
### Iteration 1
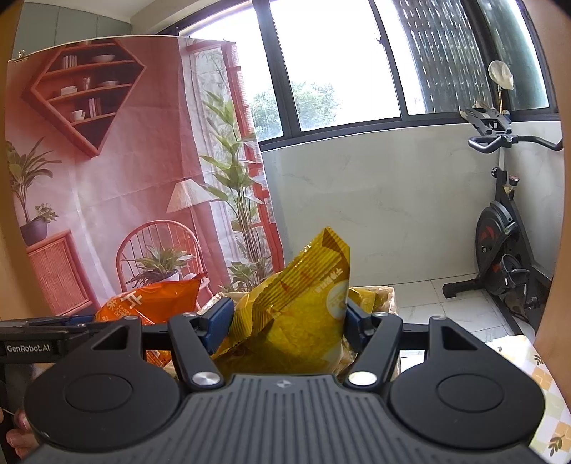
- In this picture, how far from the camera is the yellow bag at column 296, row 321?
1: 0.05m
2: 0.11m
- 2

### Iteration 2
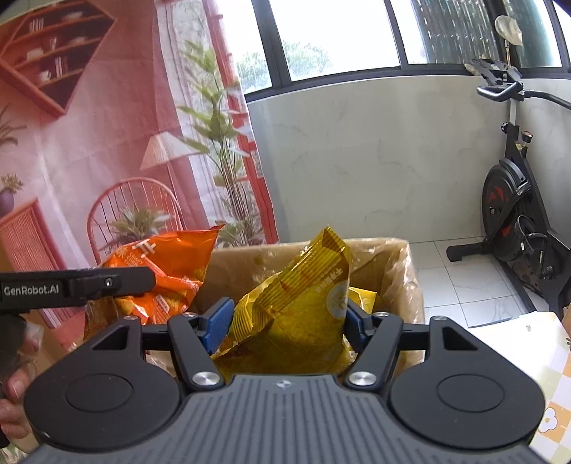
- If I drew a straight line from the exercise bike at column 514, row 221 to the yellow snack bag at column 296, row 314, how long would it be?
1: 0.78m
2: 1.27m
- 2
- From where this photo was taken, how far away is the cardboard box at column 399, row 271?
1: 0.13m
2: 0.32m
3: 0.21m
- 3
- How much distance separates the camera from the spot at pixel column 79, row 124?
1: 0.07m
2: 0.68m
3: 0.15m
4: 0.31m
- 2
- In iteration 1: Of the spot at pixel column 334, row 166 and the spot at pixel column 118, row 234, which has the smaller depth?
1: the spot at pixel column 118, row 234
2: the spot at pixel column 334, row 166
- 1
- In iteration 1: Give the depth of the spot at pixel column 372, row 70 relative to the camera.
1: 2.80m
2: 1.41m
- 2
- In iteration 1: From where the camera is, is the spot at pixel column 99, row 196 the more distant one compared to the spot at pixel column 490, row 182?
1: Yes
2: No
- 2
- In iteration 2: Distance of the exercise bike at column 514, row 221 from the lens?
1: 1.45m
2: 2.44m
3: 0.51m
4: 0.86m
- 4
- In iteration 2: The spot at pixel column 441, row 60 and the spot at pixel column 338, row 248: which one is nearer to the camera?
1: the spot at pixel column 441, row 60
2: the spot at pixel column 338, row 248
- 2
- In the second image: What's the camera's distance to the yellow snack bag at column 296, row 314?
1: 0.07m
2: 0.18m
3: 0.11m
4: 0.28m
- 3
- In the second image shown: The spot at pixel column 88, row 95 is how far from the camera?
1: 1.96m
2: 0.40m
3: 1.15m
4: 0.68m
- 4
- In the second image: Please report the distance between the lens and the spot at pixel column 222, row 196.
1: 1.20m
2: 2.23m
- 1
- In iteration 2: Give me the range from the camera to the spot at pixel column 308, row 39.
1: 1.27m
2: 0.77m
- 1
